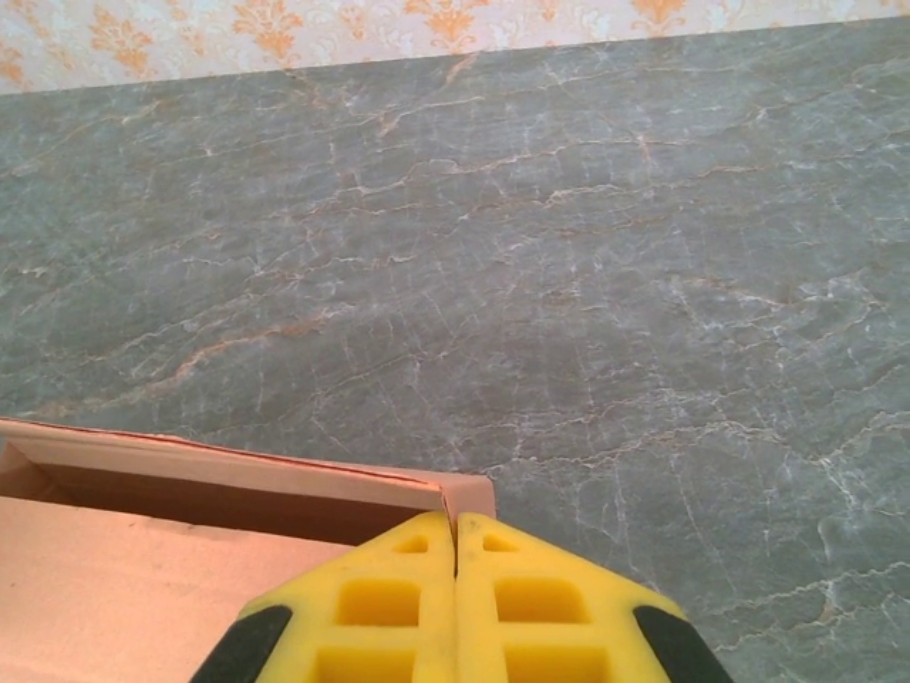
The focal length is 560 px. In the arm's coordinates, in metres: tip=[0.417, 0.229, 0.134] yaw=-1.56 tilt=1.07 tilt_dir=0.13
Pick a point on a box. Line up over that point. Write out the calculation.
Box: at (140, 539)
Going straight down, the gripper lands at: (537, 635)
Error right in the image ≈ -0.081 m
Error up in the image ≈ 0.010 m
Image right, in the arm's axes = (cos(yaw), sin(yaw)) = (cos(-1.56), sin(-1.56)) = (0.011, -1.000)
Image up, in the arm's axes = (-sin(yaw), cos(yaw)) = (1.000, 0.011)
Move = error right × image right + error up × image up = -0.081 × (0.011, -1.000) + 0.010 × (1.000, 0.011) = (0.009, 0.081) m
Goal = tip + move = (0.417, 0.229) + (0.009, 0.081) = (0.426, 0.310) m
Length of the move = √(0.009² + 0.081²) = 0.081 m
Lined up before the move (within 0.02 m)? 0.081 ≥ 0.02, so no
